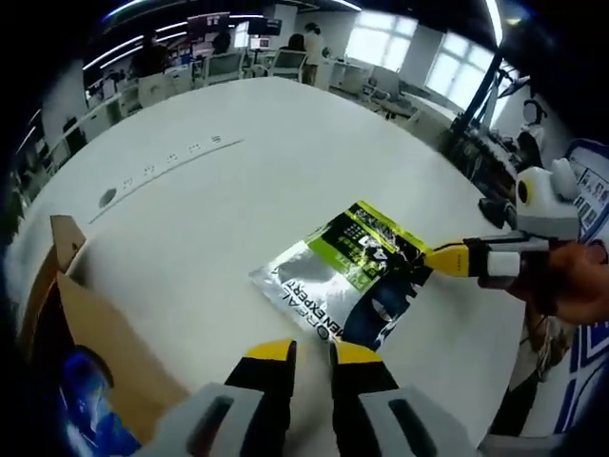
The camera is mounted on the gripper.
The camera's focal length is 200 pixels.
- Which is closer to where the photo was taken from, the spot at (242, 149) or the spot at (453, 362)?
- The spot at (453, 362).
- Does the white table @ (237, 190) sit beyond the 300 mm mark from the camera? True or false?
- False.
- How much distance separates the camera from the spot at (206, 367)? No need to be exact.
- Around 118 mm.
